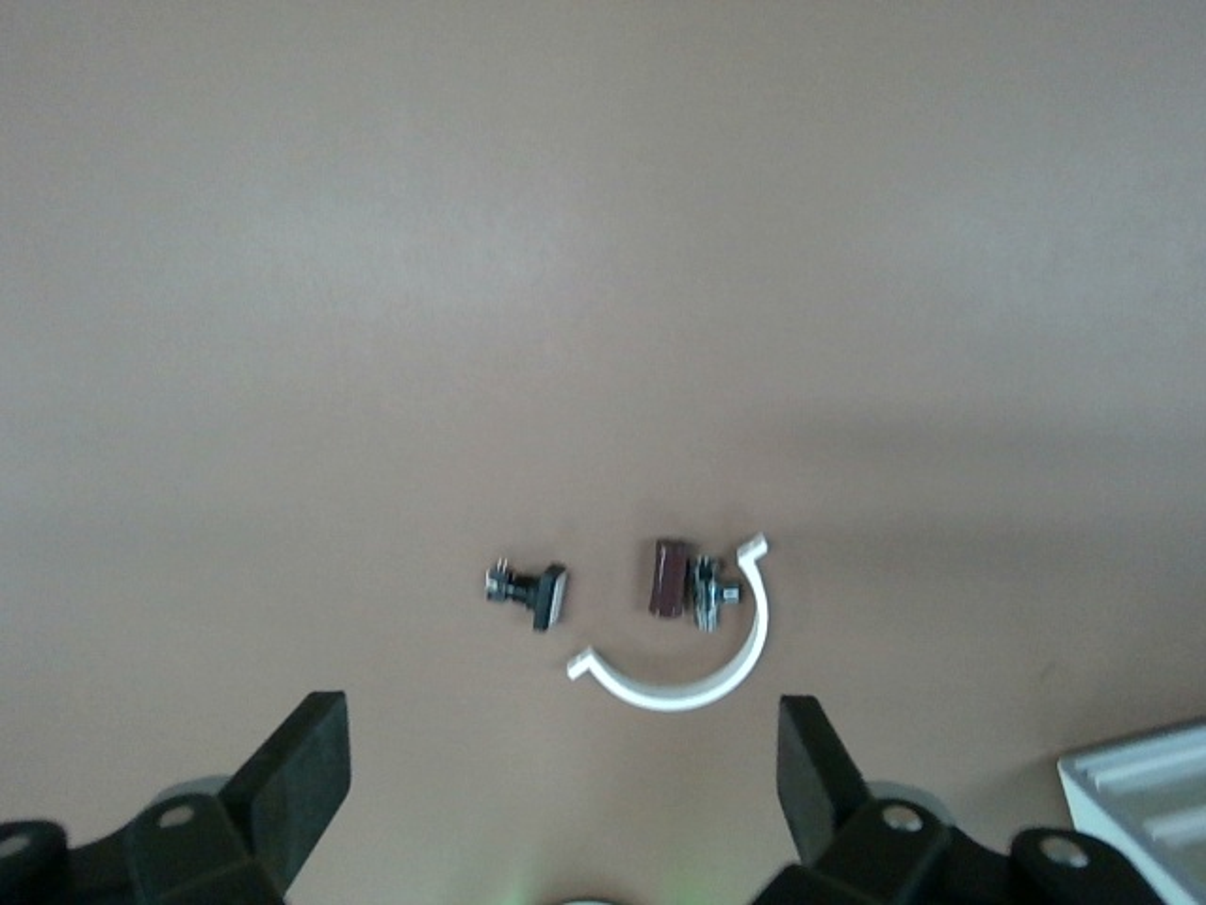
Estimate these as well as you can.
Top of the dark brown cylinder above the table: 2.5 cm.
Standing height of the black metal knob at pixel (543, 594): 2.8 cm.
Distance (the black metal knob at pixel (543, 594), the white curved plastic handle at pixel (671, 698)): 14.1 cm.
